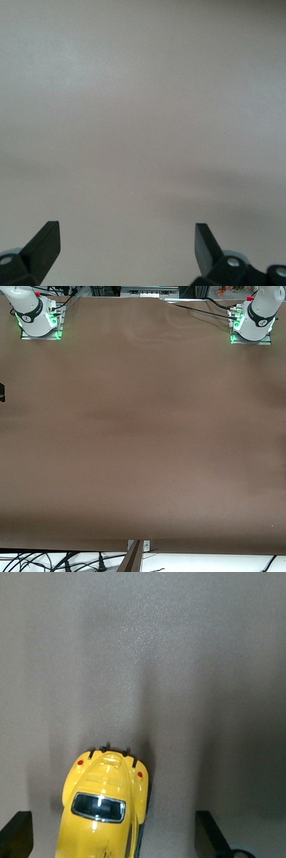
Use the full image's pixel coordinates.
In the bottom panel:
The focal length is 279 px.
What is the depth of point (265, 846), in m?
0.151
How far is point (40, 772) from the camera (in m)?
0.166
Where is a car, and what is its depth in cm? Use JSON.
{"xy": [104, 819], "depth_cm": 13.4}
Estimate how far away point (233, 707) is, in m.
0.142
